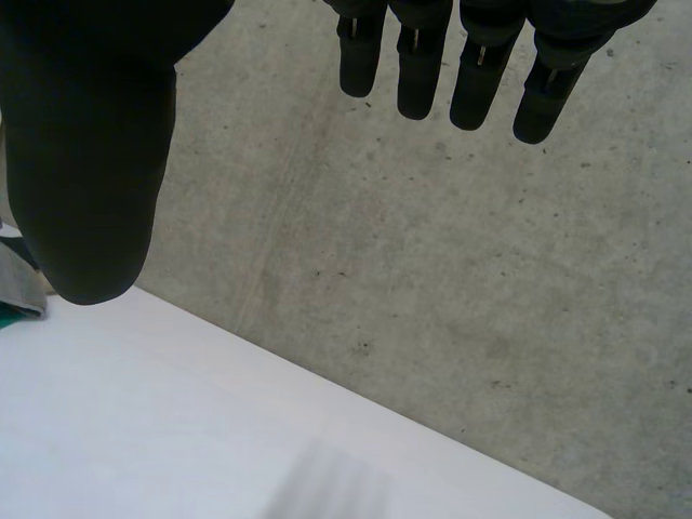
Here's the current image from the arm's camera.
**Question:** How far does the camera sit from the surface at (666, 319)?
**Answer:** 575 millimetres

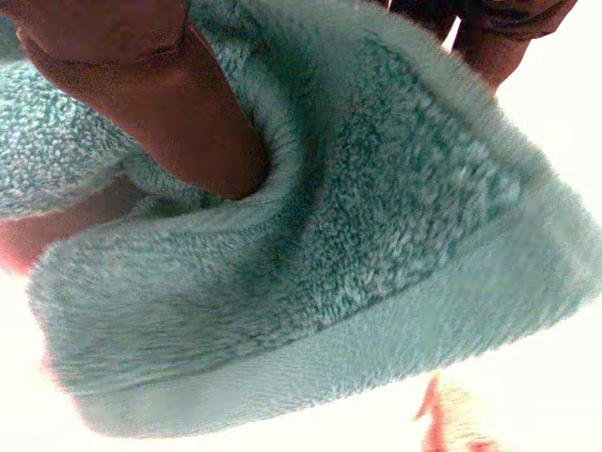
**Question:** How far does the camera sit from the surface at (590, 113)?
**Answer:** 475 millimetres

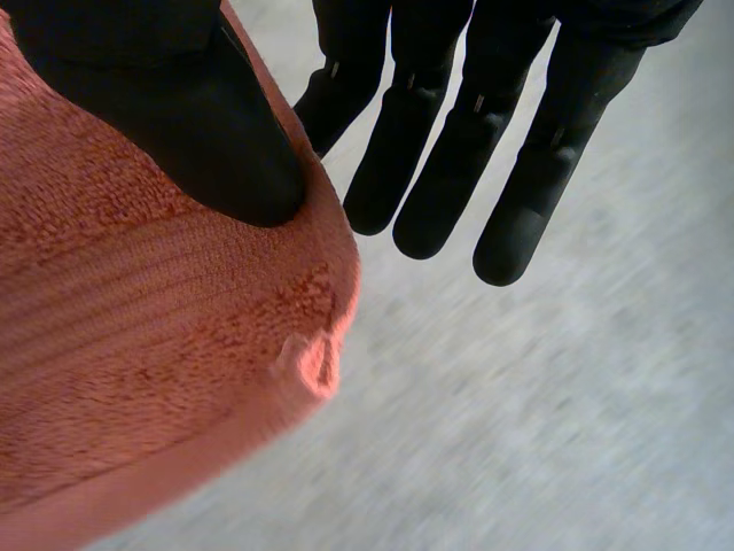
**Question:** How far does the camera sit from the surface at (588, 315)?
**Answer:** 694 millimetres

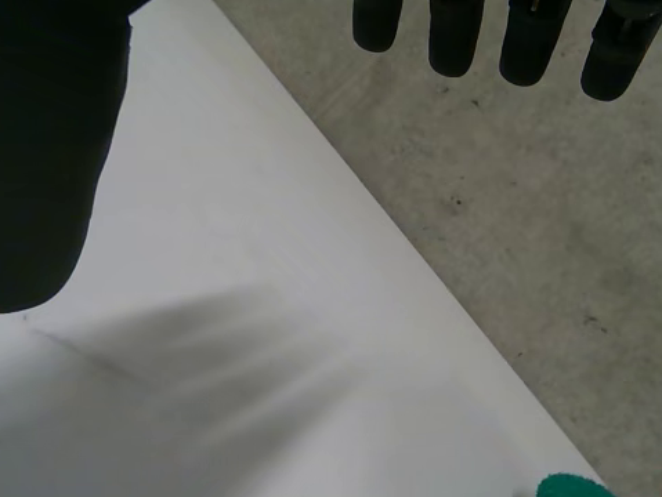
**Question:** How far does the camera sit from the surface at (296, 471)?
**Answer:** 250 millimetres

